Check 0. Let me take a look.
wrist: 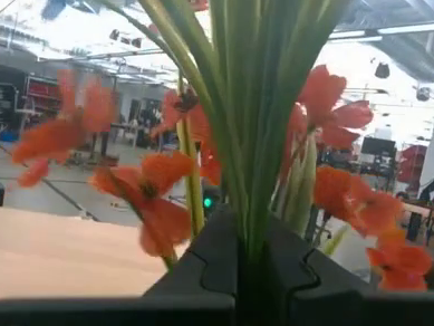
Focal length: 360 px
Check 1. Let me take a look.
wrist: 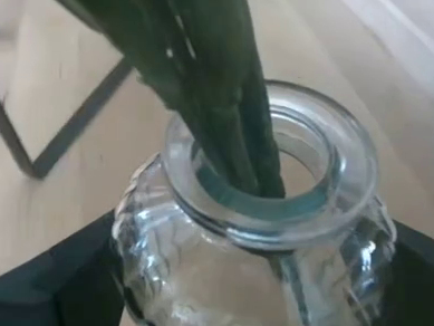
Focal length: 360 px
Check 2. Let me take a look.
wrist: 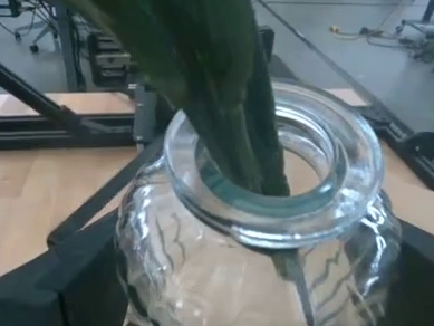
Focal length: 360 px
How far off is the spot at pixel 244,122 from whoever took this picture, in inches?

About 2.5 inches

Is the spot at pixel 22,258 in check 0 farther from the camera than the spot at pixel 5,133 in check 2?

No

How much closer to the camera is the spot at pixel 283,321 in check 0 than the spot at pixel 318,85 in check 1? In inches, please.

7.5 inches

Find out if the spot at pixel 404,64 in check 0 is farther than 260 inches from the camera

No

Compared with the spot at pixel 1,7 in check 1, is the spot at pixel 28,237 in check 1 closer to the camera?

Yes

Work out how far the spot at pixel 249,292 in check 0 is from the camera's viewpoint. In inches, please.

About 3.5 inches

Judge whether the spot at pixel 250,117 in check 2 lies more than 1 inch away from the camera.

Yes

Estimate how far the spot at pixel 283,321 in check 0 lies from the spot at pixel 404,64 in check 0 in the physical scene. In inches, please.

About 176.4 inches

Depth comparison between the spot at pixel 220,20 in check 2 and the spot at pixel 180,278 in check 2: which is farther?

The spot at pixel 180,278 in check 2

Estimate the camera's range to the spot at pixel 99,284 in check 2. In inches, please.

About 2.9 inches

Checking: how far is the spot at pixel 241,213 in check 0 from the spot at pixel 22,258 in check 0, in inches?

About 10.0 inches

